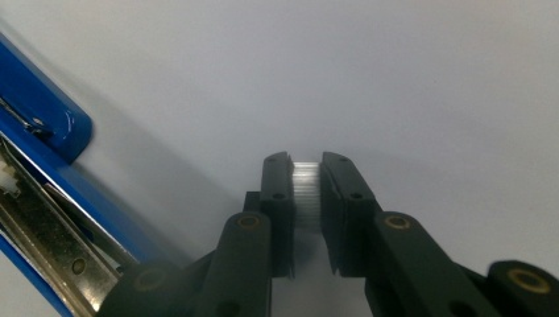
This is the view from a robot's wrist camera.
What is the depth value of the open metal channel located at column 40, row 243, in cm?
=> Approx. 8.0 cm
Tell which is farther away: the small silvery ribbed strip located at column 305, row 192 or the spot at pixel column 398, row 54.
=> The spot at pixel column 398, row 54
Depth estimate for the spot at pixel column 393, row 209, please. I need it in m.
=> Approx. 0.109 m
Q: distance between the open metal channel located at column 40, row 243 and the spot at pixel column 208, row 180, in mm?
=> Approx. 55 mm
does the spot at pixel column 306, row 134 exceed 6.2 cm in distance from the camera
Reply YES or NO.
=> YES
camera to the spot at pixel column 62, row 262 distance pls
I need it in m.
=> Approx. 0.077 m
